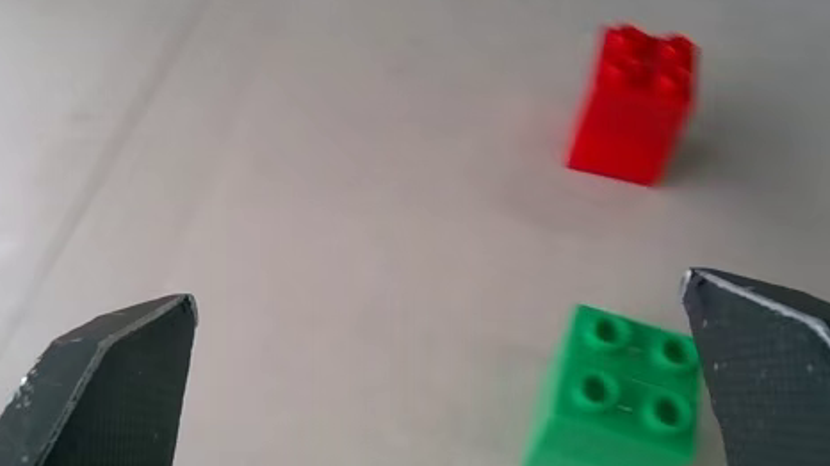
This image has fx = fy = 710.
Query: Is the red cube at (643, 89) more or less of a hazard to an arm working on the left side of the view than to one on the right?
[A] more
[B] less
Result: B
Query: Rotate this image 180 degrees: would the red cube at (643, 89) then appear lower than the green cube at (615, 418)?
[A] yes
[B] no
Result: A
Query: If pixels are streamed from the bottom row upward, does the red cube at (643, 89) arrive before the green cube at (615, 418)?
[A] no
[B] yes
Result: A
Query: To slide the red cube at (643, 89) away from the centre of the photo, which side of it should you push on, left or right?
[A] right
[B] left
Result: B
